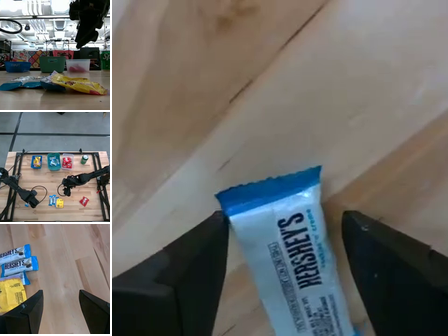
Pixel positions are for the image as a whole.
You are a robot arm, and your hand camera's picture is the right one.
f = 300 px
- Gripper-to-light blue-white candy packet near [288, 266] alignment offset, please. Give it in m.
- Left: 0.001 m / down: 0.010 m.
